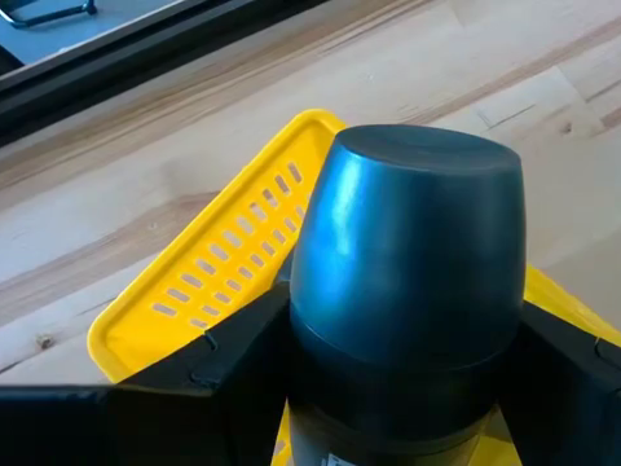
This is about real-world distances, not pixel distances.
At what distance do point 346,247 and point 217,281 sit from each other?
0.336ft

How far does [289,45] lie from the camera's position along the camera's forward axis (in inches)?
9.16

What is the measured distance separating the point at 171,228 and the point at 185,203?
0.01m

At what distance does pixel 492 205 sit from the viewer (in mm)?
62

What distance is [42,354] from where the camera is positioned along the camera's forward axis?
200 millimetres

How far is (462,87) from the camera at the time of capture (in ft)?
0.69

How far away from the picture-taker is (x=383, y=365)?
68mm

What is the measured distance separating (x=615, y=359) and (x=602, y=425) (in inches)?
0.44

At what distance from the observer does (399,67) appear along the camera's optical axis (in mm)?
219

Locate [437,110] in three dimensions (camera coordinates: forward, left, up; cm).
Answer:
(20.9, -6.5, 6.2)

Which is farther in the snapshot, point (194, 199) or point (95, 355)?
point (194, 199)

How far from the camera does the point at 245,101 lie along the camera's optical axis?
226mm

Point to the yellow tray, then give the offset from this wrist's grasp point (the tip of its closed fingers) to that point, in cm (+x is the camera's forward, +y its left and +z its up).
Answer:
[211,259], offset (4.7, 5.5, 1.0)

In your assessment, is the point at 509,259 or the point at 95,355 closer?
the point at 509,259

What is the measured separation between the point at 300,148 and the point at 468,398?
0.11 metres

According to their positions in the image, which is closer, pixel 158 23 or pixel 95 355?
pixel 95 355

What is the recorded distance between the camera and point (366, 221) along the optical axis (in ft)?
0.21

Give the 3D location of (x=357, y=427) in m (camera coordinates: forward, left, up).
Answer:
(0.074, -0.009, -0.035)
